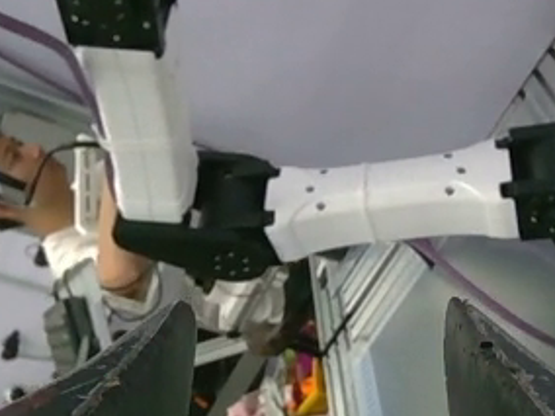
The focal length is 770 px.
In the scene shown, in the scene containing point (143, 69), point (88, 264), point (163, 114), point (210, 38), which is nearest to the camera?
point (143, 69)

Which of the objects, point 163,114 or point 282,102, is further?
point 282,102

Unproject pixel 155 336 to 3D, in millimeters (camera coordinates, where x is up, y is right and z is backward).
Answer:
(-20, -19, -120)

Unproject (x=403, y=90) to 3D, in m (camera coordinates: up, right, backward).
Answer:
(0.135, 0.146, -0.877)

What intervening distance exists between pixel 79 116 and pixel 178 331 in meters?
0.733

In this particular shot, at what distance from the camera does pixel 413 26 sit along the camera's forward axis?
2.723 ft

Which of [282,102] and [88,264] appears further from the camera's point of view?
[282,102]

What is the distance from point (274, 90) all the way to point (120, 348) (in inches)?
30.41

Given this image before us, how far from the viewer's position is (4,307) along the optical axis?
3687 mm

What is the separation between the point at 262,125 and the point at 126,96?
1.358 ft

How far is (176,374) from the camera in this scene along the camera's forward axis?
0.424 ft

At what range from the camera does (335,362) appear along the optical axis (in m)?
1.134

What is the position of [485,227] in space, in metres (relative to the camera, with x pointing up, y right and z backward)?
(-0.015, 0.160, -0.577)

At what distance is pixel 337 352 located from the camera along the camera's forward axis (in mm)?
1137

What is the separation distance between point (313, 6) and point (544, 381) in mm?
755

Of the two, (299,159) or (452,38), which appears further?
(299,159)

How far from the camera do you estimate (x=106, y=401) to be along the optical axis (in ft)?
0.310

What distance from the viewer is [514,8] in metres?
0.819

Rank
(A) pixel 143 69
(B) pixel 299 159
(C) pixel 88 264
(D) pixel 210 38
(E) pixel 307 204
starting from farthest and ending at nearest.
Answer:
(B) pixel 299 159
(D) pixel 210 38
(C) pixel 88 264
(E) pixel 307 204
(A) pixel 143 69

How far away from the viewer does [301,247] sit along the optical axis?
613 millimetres

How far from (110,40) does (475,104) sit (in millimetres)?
549

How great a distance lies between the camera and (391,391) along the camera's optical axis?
3.128 feet

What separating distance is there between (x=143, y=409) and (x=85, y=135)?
77.1 cm
